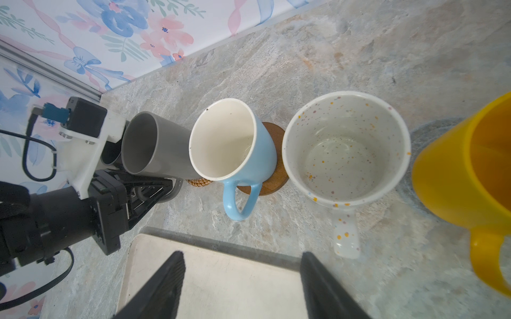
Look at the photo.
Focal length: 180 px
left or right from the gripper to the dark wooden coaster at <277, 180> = right
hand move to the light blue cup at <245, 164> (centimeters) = 0.6 right; 0.9 up; 8.4 forward
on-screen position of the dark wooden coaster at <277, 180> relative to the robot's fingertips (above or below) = above
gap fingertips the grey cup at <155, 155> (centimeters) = 16.9
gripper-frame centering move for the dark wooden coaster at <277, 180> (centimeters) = 5.3 right; 5.0 down
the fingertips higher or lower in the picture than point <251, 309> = higher
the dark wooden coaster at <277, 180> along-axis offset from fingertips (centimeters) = 15.1
